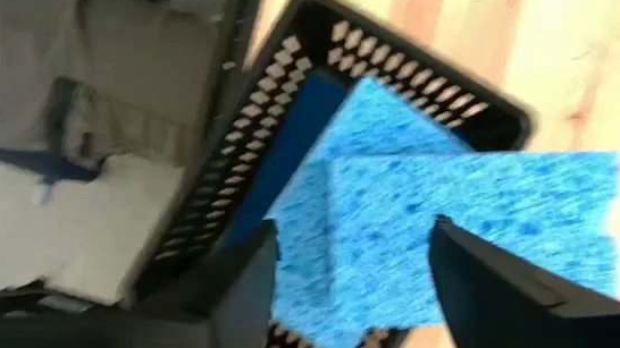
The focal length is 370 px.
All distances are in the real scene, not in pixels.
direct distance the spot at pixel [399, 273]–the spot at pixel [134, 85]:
37.6 cm
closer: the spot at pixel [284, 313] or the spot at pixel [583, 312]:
the spot at pixel [583, 312]
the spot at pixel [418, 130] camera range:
15.1 cm
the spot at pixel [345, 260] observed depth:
13.9 cm
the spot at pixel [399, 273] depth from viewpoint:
13.8 cm
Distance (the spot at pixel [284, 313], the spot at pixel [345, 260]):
3.8 cm
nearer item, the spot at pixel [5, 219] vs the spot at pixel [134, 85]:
the spot at pixel [134, 85]
